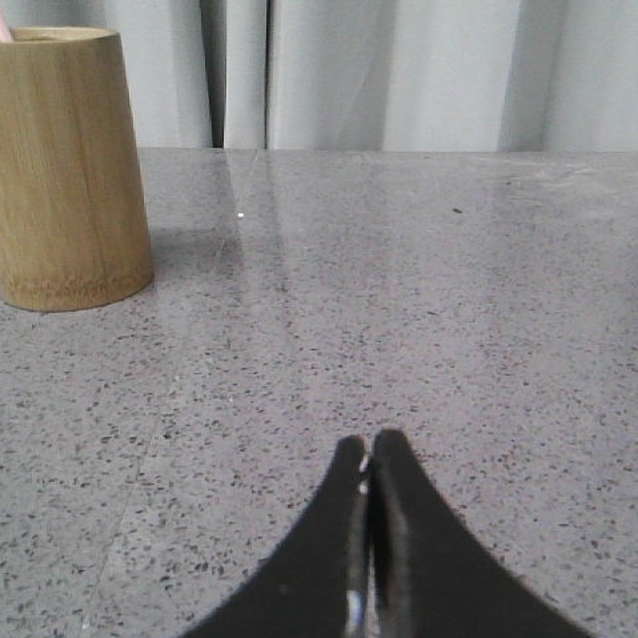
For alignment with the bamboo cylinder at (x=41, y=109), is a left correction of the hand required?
yep

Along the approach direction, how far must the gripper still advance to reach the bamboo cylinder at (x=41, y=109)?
about 19.9 centimeters

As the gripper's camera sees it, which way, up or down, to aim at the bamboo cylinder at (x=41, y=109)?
up

